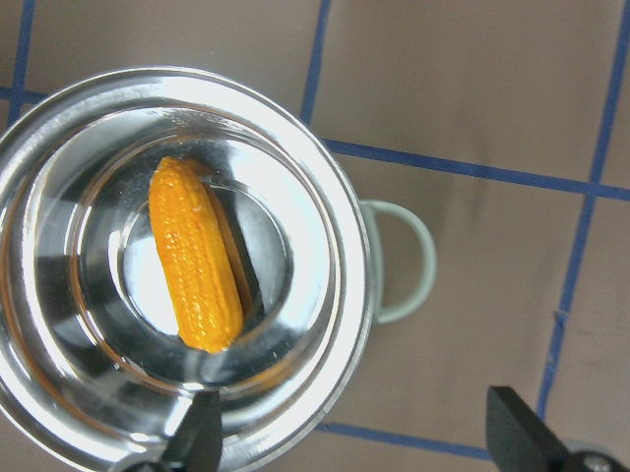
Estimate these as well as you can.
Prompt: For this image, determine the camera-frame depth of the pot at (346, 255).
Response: approximately 25.4 centimetres

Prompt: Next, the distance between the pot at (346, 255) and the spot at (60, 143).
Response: approximately 18.0 centimetres

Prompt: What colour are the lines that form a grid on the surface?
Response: The lines that form a grid on the surface are blue.

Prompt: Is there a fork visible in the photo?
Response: No, there is no fork visible in the photo.

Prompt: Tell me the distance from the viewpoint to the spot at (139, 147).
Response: approximately 30.9 centimetres

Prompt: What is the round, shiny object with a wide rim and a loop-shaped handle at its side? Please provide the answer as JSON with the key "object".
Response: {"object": "metal pot"}

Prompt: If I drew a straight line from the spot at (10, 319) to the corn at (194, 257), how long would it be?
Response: approximately 11.2 centimetres

